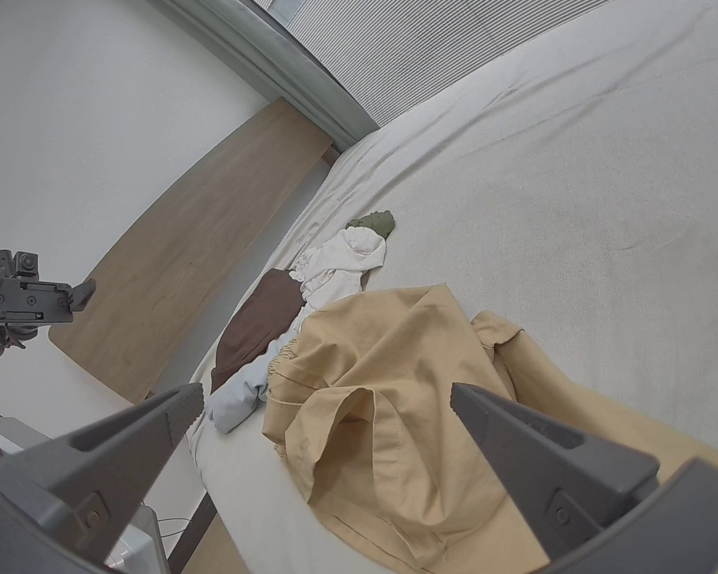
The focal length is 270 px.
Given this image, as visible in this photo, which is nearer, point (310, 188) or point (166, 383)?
point (166, 383)

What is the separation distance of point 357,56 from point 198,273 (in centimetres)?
120.9

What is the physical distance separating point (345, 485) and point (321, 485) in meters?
0.025

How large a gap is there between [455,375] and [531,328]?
0.107m

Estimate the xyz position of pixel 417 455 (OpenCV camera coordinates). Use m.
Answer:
(0.042, 0.118, 0.173)

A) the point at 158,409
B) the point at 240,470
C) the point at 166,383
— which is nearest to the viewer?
the point at 158,409

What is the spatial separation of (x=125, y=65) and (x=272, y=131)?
2.660 feet

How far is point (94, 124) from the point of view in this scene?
0.615 metres

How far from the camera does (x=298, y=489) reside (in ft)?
0.941

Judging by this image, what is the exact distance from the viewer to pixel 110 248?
67.9 centimetres

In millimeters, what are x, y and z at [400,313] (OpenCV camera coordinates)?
(45, 29, 294)

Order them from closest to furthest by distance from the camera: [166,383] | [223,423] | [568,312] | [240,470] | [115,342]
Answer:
1. [568,312]
2. [240,470]
3. [223,423]
4. [115,342]
5. [166,383]

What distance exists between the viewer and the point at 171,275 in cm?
78.9

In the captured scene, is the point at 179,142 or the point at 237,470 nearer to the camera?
the point at 237,470

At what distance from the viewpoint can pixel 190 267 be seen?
2.736 feet

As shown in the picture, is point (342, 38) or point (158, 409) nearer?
point (158, 409)

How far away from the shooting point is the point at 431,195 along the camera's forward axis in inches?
19.27

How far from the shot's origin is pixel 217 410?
43.3 cm

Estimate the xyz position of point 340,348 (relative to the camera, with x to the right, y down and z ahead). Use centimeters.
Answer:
(-2.1, 7.2, 31.3)

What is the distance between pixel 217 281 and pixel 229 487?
2.339ft

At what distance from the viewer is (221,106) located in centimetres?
101.1

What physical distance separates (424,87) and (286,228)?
3.036 ft

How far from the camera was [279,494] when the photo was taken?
0.973ft
